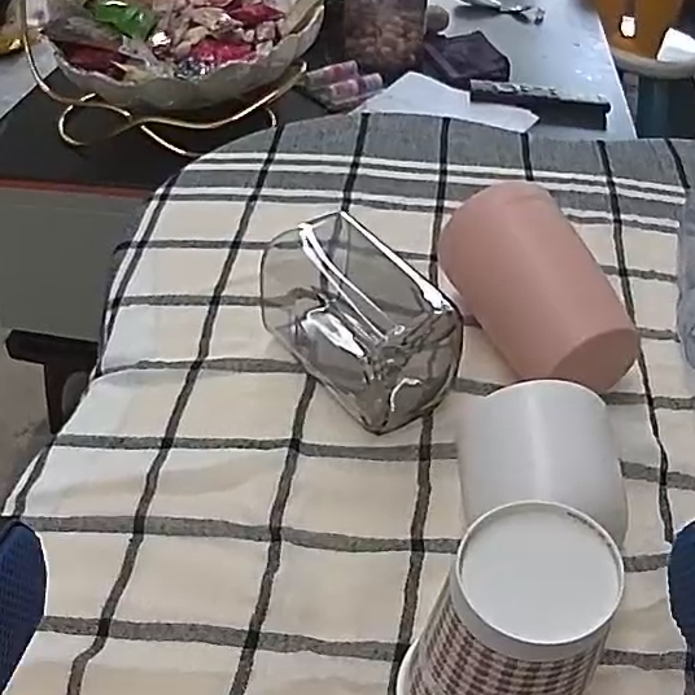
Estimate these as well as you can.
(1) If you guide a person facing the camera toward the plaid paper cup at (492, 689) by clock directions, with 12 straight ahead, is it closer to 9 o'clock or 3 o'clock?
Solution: 9 o'clock
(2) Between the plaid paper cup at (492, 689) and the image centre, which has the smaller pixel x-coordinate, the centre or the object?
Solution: The centre
